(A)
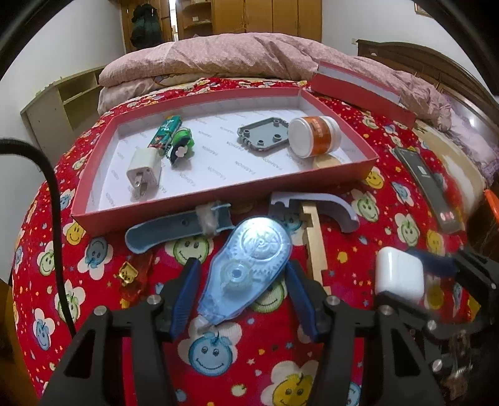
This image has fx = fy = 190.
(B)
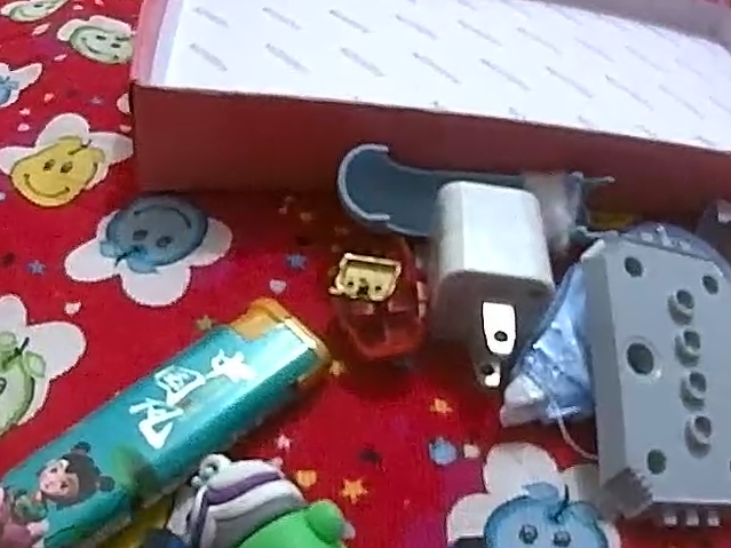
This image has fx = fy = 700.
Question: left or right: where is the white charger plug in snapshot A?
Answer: left

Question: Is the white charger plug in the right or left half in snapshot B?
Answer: right

